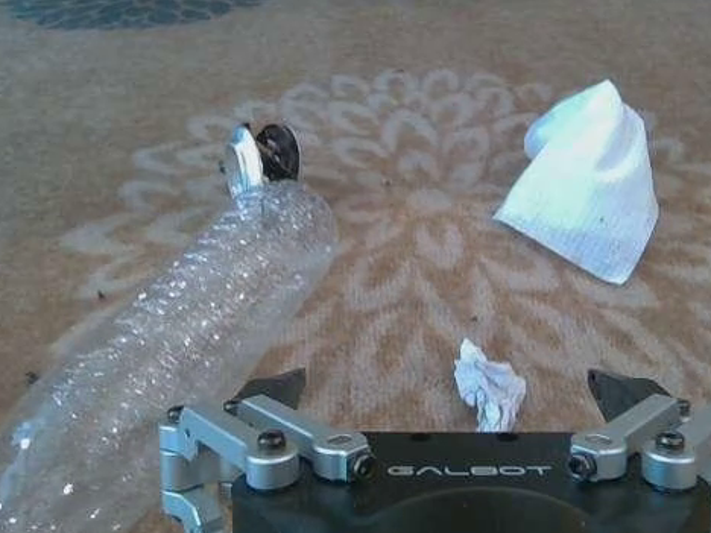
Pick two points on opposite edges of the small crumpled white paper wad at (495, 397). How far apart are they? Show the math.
Actual span ~ 3.5 cm
Edge pixels: (453, 372), (518, 412)
Span in pixels = sqrt((518 - 453)**2 + (412 - 372)**2) = 76 px
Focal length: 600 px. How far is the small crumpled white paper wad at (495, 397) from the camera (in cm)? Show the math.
Depth = focal length * actual span / span in pixels = 600 * 3.5 / 76 = 27.6 cm
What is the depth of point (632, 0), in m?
0.743
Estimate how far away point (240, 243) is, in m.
0.280
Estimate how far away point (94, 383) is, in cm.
21.7
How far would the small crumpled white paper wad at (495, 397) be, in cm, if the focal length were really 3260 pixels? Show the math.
Depth = focal length * actual span / span in pixels = 3260 * 3.5 / 76 = 150.1 cm
